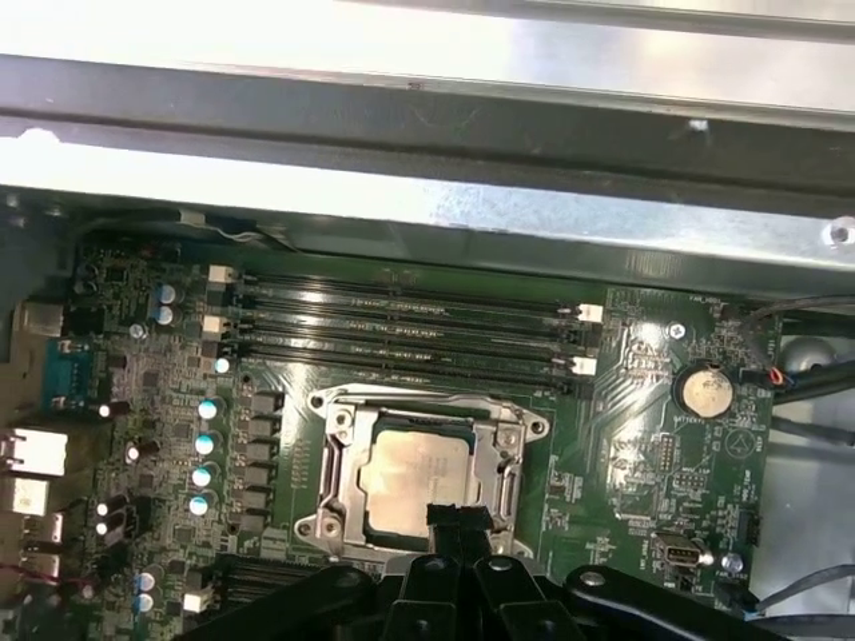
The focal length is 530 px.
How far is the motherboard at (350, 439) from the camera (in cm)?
23.0
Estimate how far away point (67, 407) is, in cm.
22.9
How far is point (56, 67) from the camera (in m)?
0.08
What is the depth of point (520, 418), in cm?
22.0
